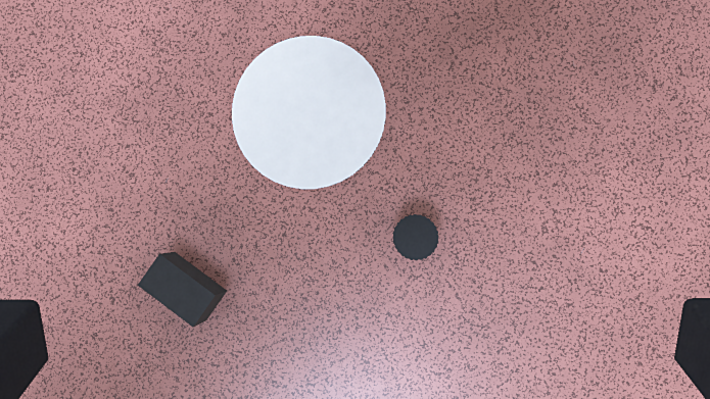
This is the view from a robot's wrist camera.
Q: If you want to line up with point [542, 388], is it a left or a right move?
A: right
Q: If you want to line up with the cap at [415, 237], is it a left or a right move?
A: right
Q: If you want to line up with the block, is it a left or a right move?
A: left
